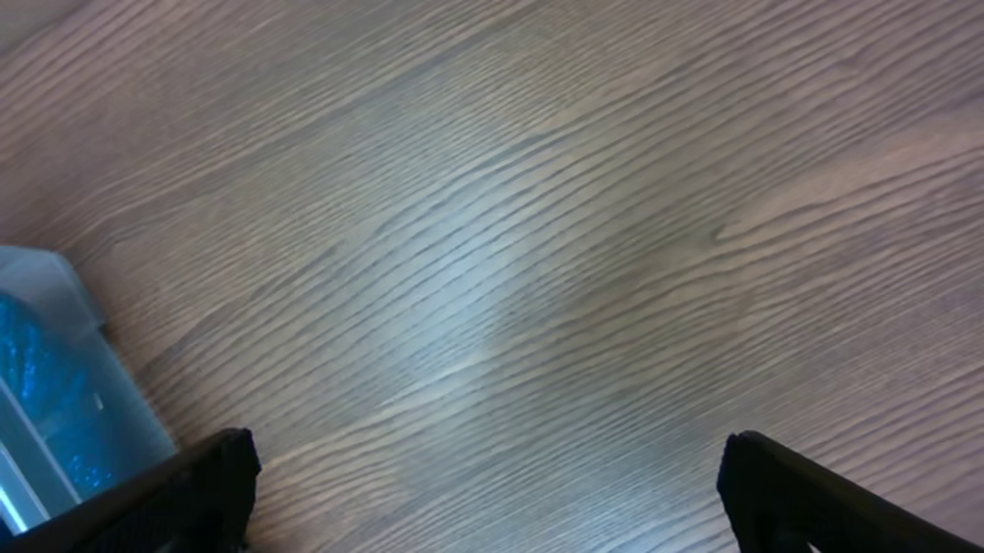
If the gripper moves 0.1 metres in the direction it points, is it still short of the sparkly blue garment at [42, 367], or not? Write 1 for yes and 0 for no. 1
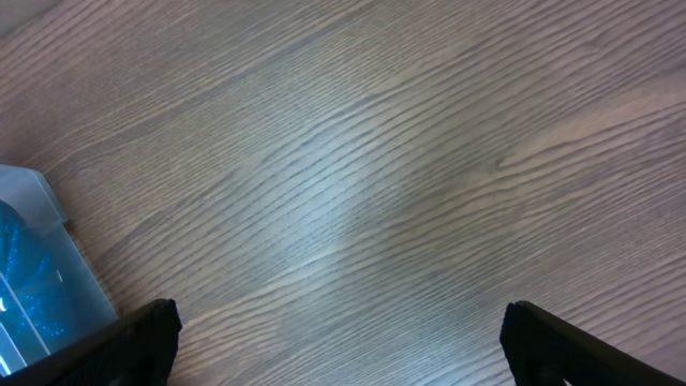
If the gripper moves 0.3 metres in the direction it points, is it still short of the sparkly blue garment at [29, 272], or not? Write 1 for yes and 0 for no. 0
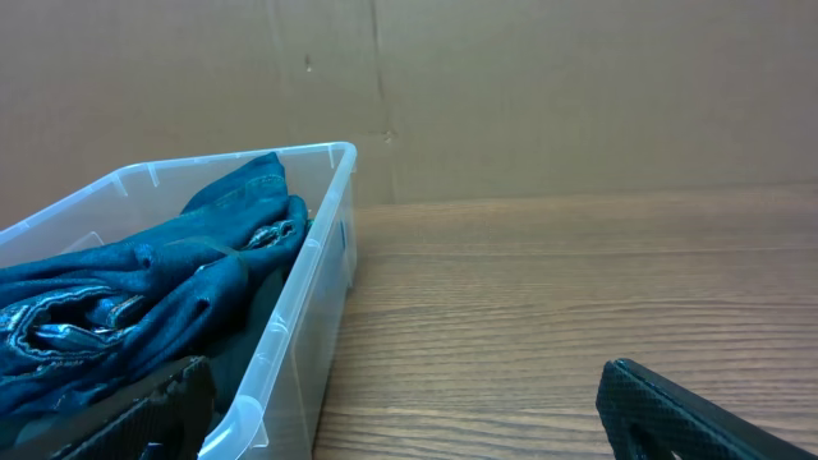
If the gripper moves 0.048 metres in the direction it points, is it still short of the blue fabric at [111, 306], or not? Write 1 for yes and 0 for no. 1
